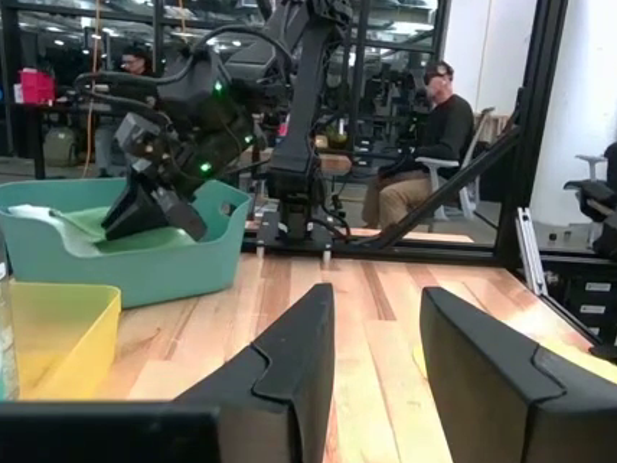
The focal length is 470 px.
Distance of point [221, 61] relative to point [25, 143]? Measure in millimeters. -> roughly 5102 mm
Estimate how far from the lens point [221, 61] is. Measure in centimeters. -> It's 55.3 cm away.
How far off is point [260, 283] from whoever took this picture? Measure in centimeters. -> It's roughly 70.0 cm from the lens.
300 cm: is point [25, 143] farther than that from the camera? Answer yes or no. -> Yes.
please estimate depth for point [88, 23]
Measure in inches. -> It's roughly 170.8 in from the lens.
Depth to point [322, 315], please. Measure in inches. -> It's 3.5 in away.
